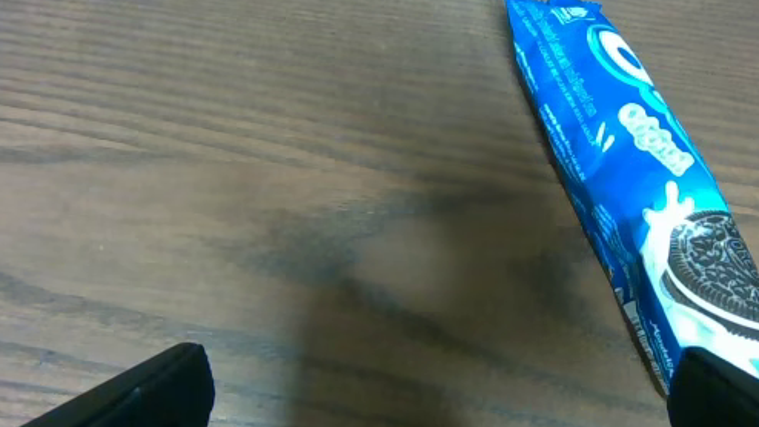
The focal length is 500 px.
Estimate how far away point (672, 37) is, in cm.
24.1
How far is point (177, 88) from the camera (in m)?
0.221
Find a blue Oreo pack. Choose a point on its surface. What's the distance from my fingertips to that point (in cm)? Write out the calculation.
Where the fingertips would meet: pixel (432, 372), depth ≈ 9.5 cm
Blue Oreo pack: pixel (642, 192), depth ≈ 17.0 cm
Ahead = object depth - fingertip depth = 17.0 - 9.5 = 7.5 cm
Right of the fingertips ≈ 7.1 cm
Down from the fingertips ≈ -3.5 cm
Straight-line distance = √(ahead² + right² + down²) = √(7.5² + 7.1² + (-3.5)²) = 10.9 cm
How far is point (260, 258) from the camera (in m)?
0.195
